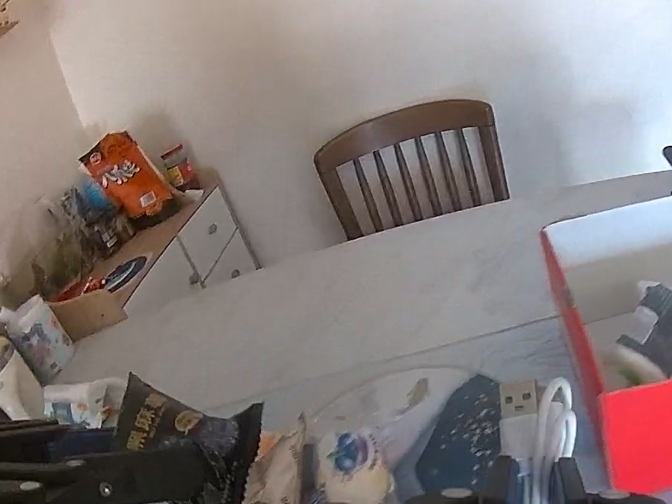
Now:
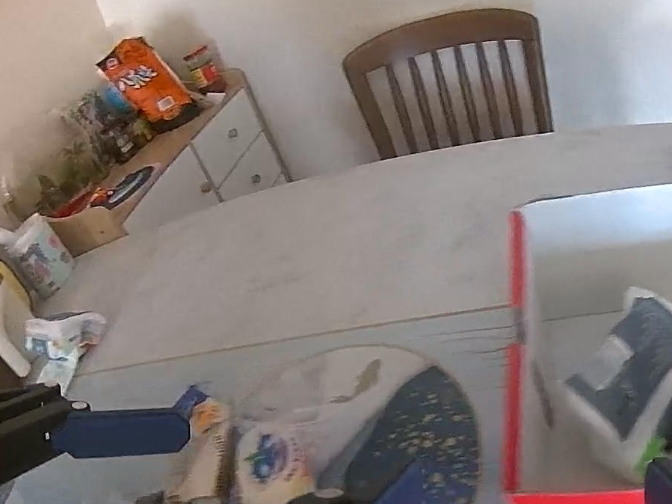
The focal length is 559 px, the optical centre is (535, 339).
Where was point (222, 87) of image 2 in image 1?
[198, 185]
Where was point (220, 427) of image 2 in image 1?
[293, 438]
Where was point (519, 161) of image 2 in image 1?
[509, 217]
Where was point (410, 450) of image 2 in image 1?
[474, 438]
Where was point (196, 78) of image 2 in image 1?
[174, 176]
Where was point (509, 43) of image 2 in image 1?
[466, 131]
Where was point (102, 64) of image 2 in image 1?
[84, 159]
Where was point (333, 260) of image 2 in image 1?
[359, 310]
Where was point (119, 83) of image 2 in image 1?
[101, 179]
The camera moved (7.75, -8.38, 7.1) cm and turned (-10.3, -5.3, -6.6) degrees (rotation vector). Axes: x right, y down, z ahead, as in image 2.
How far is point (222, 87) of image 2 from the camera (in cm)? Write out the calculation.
In image 1: (198, 185)
Lens distortion: too large to triangulate
Depth ≈ 111.5 cm
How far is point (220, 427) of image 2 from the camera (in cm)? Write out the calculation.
In image 1: (293, 438)
Lens distortion: too large to triangulate
Depth ≈ 36.5 cm
